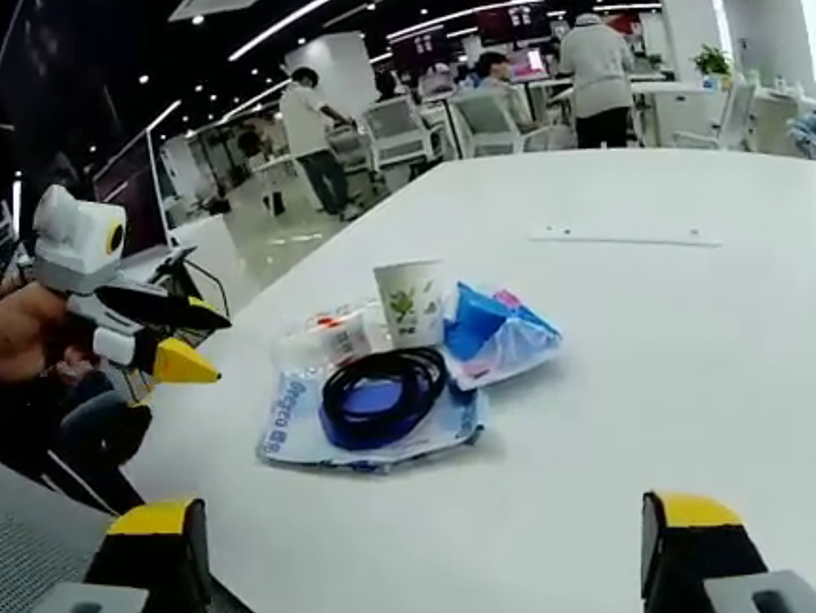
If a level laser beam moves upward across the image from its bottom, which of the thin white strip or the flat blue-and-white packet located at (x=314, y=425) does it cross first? the flat blue-and-white packet
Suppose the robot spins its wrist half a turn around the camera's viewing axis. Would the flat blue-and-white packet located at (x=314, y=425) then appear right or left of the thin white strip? right
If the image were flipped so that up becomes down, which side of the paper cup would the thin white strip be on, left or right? right
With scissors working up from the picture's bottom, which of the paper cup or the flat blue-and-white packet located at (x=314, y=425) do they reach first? the flat blue-and-white packet
